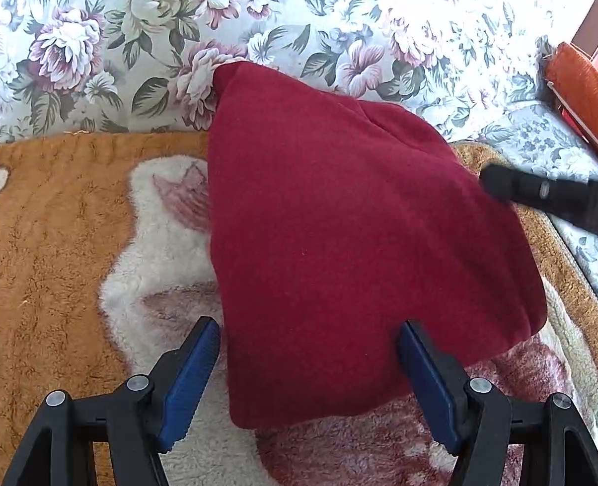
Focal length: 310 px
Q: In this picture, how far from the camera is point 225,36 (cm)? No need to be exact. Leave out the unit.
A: 23
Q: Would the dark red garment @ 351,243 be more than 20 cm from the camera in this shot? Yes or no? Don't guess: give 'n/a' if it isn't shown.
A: no
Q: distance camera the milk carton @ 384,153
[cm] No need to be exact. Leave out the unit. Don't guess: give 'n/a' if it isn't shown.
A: n/a
